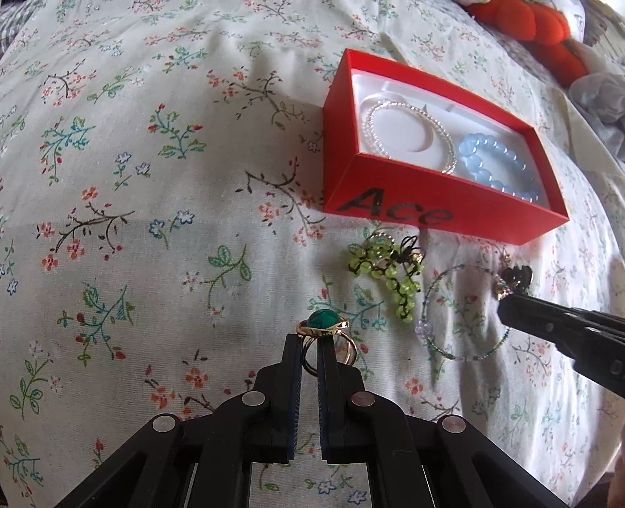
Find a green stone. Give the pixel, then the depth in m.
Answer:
(324, 321), 0.123 m

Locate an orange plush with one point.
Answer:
[535,27]

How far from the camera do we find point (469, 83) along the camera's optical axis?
12.16 inches

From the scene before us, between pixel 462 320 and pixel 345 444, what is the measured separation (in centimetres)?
14.2

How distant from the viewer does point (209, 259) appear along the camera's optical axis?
0.445ft

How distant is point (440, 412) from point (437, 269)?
9.2 cm

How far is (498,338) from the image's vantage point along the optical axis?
167mm

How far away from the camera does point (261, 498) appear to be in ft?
0.335

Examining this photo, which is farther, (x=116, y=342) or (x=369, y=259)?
(x=369, y=259)

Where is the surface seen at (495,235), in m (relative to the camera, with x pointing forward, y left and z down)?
(0.187, -0.138, -0.021)

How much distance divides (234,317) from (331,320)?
47mm

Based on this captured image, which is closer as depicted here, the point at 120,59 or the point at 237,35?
the point at 120,59

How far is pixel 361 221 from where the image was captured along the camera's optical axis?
17.2 cm

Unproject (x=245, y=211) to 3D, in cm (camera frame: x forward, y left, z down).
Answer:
(14.7, 3.6, -2.7)

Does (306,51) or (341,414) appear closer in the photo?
(341,414)

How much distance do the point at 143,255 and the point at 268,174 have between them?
8.2cm

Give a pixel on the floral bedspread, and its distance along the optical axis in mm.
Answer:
(156,195), 135 mm

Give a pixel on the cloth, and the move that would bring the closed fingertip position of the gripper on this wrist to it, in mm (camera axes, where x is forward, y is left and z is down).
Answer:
(461, 312), offset (42, -99, -2)

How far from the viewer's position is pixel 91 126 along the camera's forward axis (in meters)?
0.133

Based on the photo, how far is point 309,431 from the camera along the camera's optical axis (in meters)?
0.122

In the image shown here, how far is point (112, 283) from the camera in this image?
11.6 cm
